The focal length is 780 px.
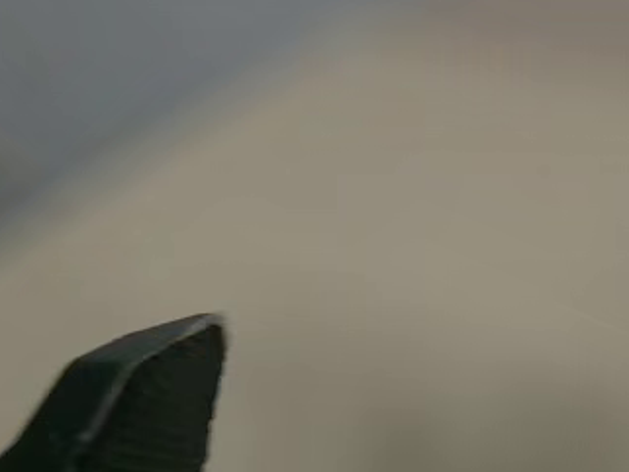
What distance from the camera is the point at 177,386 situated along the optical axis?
0.09 metres

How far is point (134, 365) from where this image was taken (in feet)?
0.25

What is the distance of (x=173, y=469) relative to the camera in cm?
8.4

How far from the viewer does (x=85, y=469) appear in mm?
65
